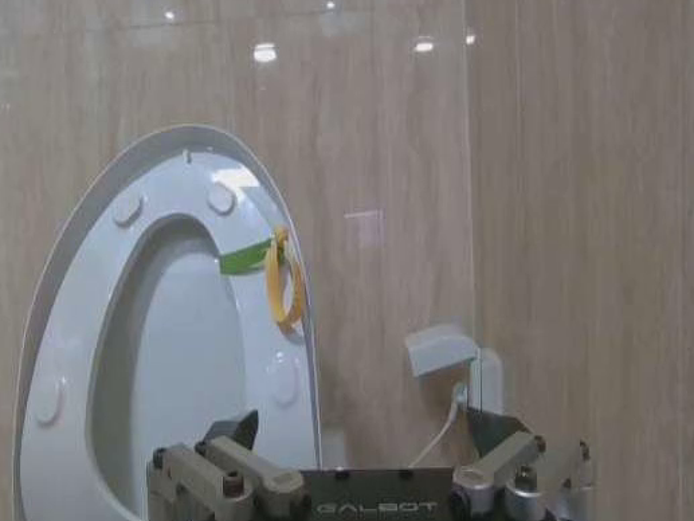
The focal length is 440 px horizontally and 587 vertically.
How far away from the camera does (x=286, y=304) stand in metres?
0.523

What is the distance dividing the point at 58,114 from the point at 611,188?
97.2 centimetres

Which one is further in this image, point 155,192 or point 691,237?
point 155,192

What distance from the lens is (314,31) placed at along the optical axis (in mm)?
885

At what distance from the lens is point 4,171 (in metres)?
0.874

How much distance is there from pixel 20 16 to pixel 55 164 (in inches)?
9.22

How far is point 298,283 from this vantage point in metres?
0.518

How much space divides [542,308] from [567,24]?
0.885ft

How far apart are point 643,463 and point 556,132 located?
312mm

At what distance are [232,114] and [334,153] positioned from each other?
0.703 ft

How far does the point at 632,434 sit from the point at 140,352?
0.603 m

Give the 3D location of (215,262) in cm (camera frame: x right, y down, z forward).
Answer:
(-18.5, 0.3, 61.4)

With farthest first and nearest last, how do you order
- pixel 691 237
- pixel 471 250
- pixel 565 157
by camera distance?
pixel 471 250, pixel 565 157, pixel 691 237

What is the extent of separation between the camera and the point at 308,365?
50.6cm

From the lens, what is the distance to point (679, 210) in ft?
1.128

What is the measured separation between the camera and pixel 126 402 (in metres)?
0.594

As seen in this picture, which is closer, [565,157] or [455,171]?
[565,157]

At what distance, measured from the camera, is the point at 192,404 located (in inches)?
23.30

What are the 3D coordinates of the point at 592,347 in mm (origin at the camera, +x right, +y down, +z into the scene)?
(272, 72, 468)

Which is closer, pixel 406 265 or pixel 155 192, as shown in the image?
pixel 155 192

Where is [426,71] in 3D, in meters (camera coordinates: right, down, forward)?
(0.161, -0.282, 0.880)

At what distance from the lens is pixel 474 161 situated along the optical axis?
2.821ft

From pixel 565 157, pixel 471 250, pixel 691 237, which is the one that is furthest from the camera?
pixel 471 250
